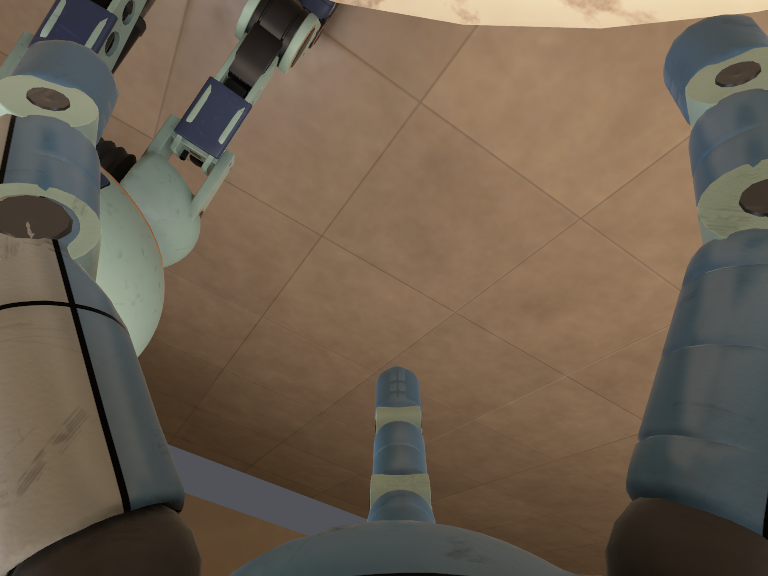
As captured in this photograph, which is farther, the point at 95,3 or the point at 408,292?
the point at 408,292

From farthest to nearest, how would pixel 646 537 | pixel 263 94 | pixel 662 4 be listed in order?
pixel 263 94 → pixel 662 4 → pixel 646 537

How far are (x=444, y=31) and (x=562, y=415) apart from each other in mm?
1657

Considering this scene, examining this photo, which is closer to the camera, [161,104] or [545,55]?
[545,55]

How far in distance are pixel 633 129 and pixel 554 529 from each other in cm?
286.5

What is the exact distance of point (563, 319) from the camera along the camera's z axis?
157.6 centimetres

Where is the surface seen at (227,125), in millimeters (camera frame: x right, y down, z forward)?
(-216, -224, 631)

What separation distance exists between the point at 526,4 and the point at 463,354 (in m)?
1.628

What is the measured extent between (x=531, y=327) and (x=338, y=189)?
0.840m

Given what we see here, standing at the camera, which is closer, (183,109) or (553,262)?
(183,109)

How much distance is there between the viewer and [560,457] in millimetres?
2308

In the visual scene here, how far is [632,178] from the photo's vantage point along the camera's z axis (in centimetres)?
116.0

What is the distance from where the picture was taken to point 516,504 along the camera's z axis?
9.363 feet

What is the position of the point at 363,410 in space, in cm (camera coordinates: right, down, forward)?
(-10.3, 61.4, 229.4)

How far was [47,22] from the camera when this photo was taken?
561 millimetres

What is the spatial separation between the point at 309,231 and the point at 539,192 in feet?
2.317

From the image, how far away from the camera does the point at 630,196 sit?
1197 millimetres

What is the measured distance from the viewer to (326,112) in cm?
116.8

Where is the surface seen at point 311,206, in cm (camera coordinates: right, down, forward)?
(-22.2, -24.9, 139.9)

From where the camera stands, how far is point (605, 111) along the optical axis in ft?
3.451

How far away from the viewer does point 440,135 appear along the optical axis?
1162mm

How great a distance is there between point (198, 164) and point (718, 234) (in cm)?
75.5

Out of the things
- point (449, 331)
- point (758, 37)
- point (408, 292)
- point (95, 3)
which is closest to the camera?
point (758, 37)
